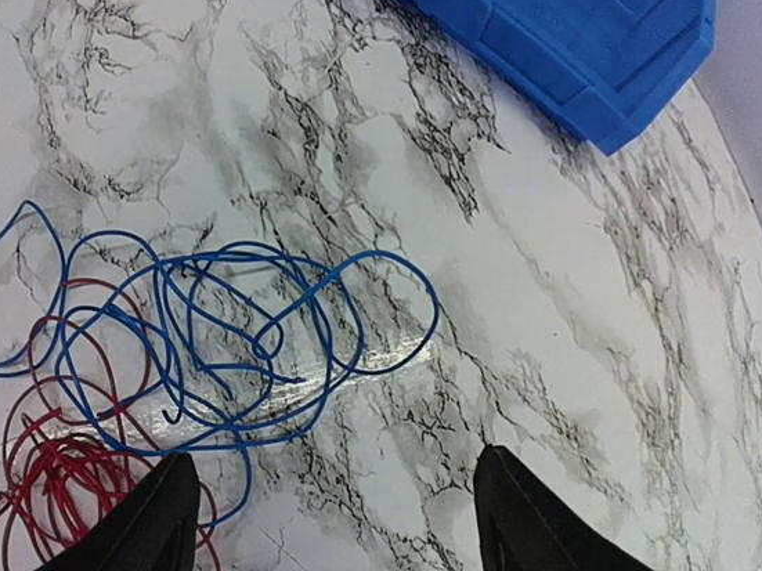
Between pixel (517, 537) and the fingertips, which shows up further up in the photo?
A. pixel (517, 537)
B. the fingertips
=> B
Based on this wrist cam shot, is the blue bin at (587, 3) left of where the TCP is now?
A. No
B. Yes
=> A
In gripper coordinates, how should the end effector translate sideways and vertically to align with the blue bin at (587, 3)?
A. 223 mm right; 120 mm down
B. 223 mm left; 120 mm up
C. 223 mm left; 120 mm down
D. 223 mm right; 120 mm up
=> D
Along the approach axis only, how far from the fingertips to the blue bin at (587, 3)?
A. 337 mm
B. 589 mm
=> A
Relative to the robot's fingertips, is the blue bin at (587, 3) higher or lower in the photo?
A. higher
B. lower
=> A
